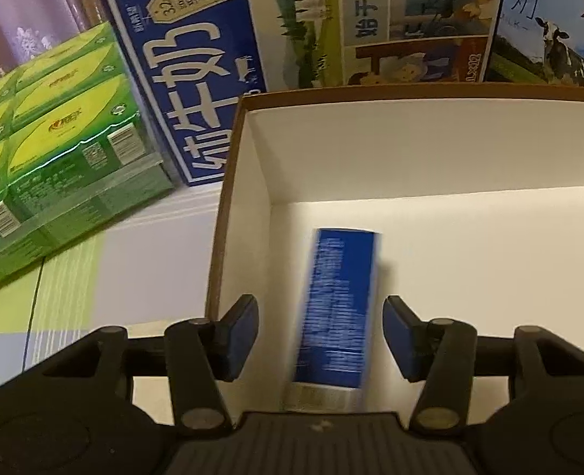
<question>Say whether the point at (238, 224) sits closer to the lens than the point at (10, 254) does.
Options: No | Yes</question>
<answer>Yes</answer>
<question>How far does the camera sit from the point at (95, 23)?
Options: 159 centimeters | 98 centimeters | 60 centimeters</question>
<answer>98 centimeters</answer>
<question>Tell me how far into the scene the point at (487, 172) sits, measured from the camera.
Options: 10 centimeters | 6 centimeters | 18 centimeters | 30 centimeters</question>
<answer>30 centimeters</answer>
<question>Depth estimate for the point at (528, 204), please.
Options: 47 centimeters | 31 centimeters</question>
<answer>31 centimeters</answer>
